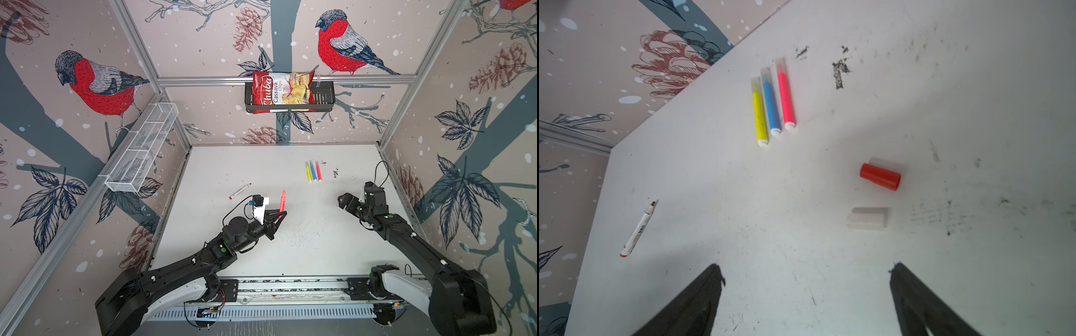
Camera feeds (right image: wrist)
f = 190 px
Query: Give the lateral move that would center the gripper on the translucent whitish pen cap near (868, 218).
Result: right: 6.7 centimeters
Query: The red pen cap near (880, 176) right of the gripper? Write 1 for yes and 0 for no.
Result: 1
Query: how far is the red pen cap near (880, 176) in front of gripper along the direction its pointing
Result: 10.4 centimeters
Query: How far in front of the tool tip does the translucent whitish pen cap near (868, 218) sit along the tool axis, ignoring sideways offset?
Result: 9.2 centimeters
